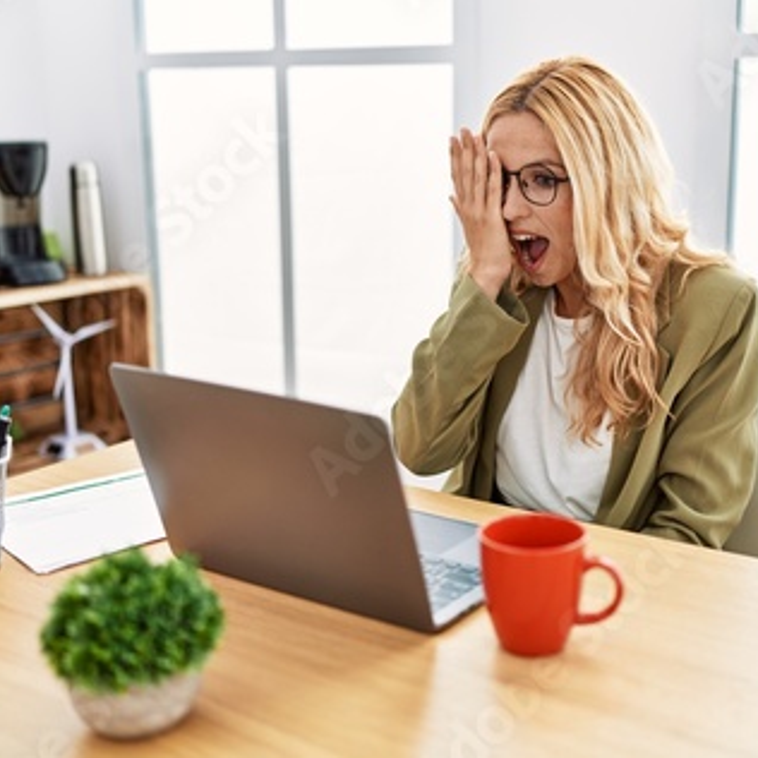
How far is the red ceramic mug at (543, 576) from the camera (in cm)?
91.8
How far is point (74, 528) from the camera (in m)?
1.280
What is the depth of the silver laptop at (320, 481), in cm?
98.7
